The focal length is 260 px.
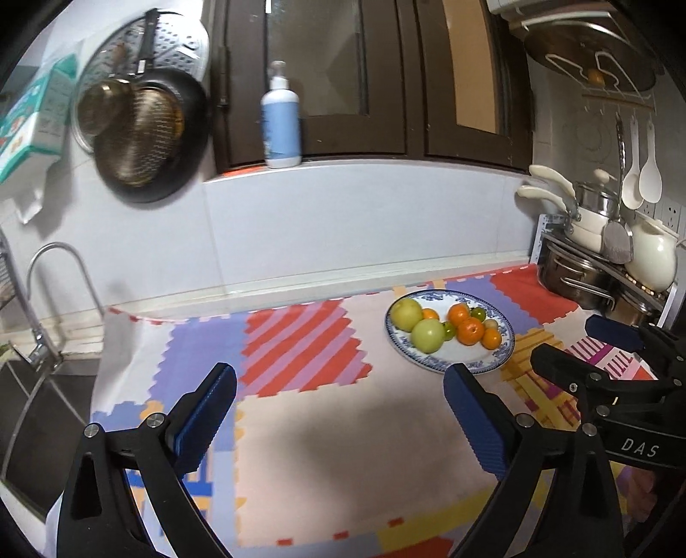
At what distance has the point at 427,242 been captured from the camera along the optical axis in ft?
1.59

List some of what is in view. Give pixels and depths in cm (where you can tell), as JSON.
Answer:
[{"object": "sink", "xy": [38, 412]}, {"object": "plate", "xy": [433, 365], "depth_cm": 32.1}, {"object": "white kettle", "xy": [651, 257]}, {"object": "tap", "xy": [58, 245]}, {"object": "patterned mat", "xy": [299, 351], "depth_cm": 37.5}]

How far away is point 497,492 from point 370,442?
23.3 centimetres

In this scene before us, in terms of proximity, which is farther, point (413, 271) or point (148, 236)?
point (413, 271)

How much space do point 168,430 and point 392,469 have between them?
227 mm

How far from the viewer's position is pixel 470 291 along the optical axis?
487 mm

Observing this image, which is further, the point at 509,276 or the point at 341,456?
the point at 509,276

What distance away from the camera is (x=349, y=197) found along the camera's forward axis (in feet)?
1.35

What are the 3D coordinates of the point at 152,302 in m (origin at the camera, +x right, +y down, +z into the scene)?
(-0.360, 0.020, 0.413)

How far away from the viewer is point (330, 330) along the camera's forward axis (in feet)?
1.36

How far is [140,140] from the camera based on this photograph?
0.25 m

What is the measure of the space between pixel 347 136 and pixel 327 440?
1.550ft

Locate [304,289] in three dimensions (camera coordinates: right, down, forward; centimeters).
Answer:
(-6.3, -0.4, 46.0)

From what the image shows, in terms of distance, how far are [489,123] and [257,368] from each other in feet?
2.27

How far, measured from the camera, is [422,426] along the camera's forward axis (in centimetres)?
25.6

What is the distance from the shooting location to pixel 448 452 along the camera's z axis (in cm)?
22.2

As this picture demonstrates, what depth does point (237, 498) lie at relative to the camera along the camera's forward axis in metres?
0.18

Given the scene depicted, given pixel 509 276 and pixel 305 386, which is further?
pixel 509 276
